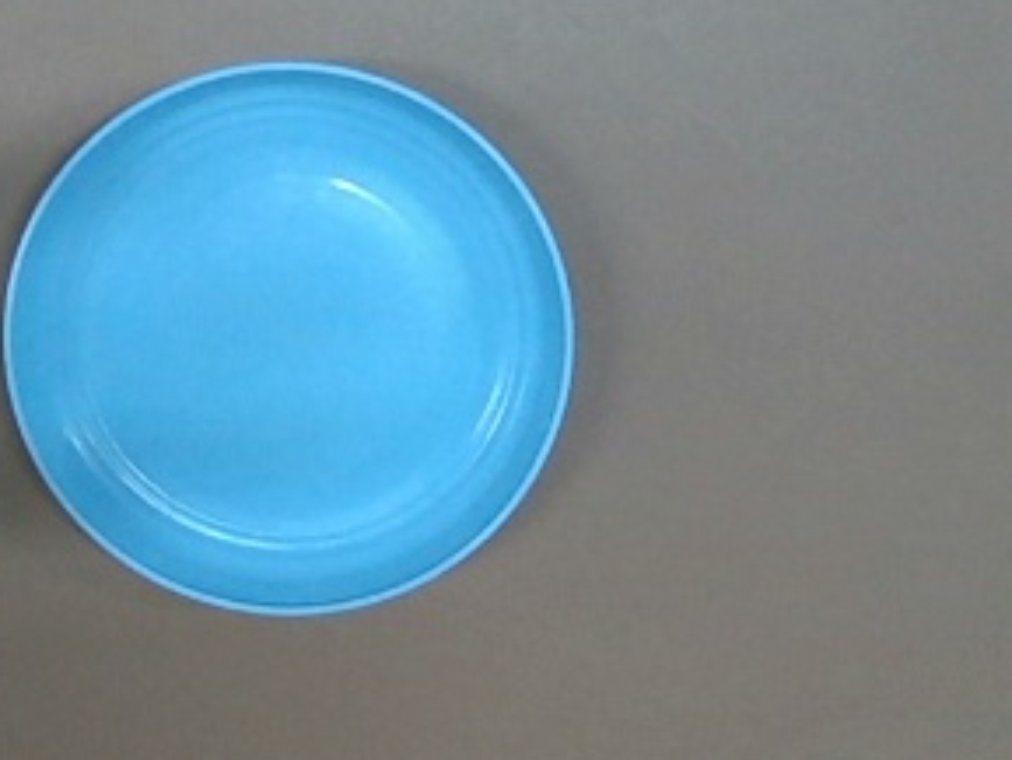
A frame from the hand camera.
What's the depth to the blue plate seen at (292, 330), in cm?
Around 48.9 centimetres.

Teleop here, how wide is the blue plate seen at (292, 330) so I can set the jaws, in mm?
Around 197 millimetres.

